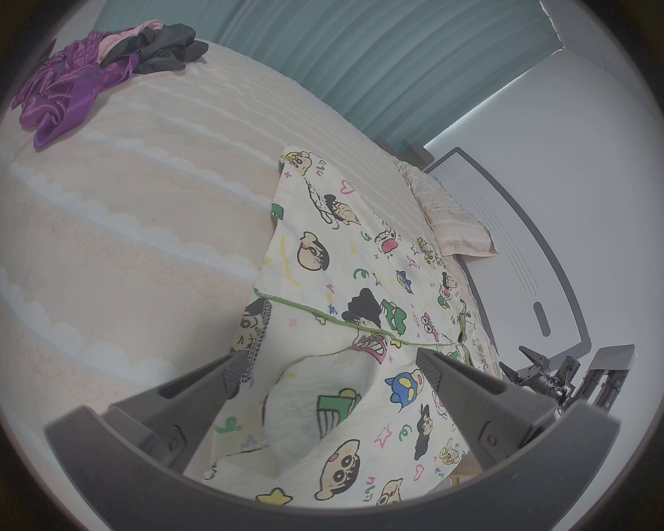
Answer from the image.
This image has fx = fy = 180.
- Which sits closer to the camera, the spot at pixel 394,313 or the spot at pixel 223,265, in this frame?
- The spot at pixel 223,265
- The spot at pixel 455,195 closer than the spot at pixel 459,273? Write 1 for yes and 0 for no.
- 0
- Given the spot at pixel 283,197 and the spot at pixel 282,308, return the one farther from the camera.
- The spot at pixel 283,197
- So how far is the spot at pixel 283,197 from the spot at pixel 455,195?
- ~119.4 cm
